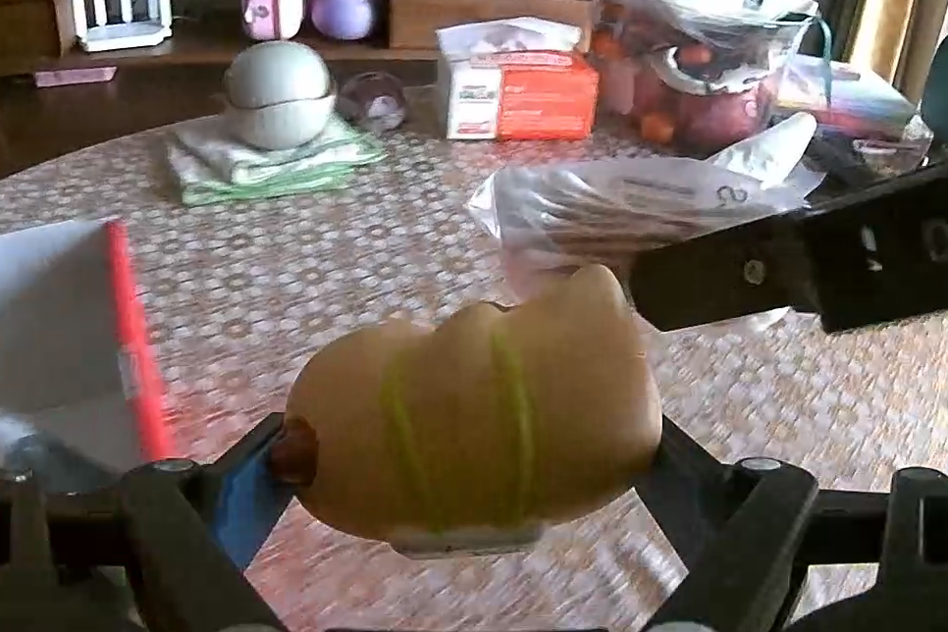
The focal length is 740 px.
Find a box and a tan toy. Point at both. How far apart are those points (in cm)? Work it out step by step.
Box: at (493, 94), depth ~ 61.9 cm
Tan toy: at (493, 427), depth ~ 11.5 cm
Offset in the image plane ~ 16.2 cm
Depth offset = 61.9 - 11.5 = 50.4 cm
Total distance = sqrt(offset in the image plane**2 + depth offset**2) = sqrt(16.2**2 + 50.4**2) = 52.9 cm
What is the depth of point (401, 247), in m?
0.51
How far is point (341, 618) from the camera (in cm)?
27.9
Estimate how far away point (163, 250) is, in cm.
48.1
